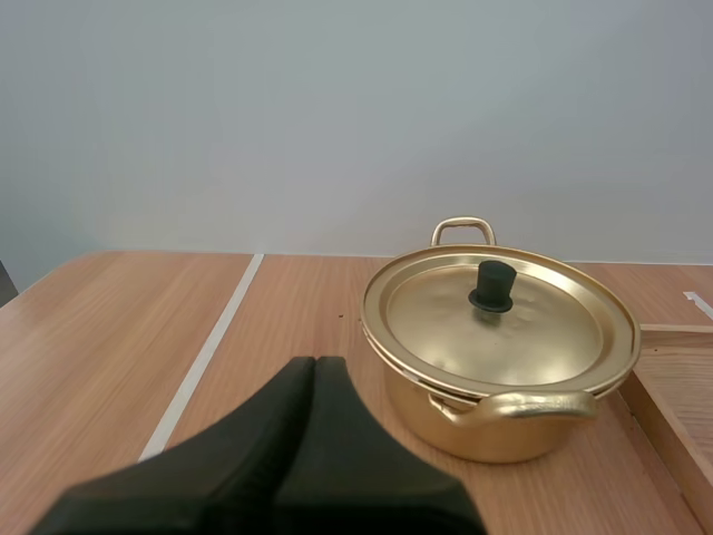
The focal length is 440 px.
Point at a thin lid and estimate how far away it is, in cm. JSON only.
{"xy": [474, 320], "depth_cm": 26.0}
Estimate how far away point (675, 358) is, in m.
0.330
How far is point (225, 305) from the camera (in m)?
0.410
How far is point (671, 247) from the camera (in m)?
0.469
